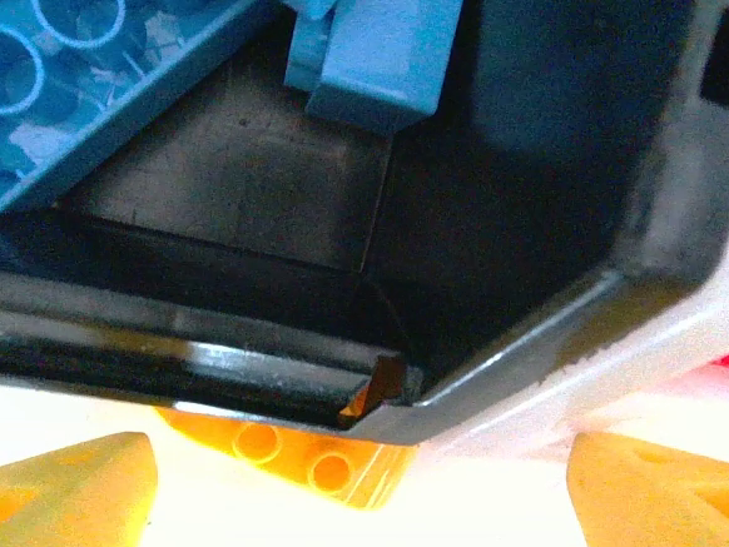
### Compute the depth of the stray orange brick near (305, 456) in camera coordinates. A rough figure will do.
about 11 centimeters

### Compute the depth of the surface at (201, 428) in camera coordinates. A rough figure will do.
about 10 centimeters

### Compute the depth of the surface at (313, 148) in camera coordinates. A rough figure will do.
about 11 centimeters

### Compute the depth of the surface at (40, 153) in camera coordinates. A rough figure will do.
about 9 centimeters

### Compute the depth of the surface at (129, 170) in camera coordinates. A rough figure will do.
about 10 centimeters

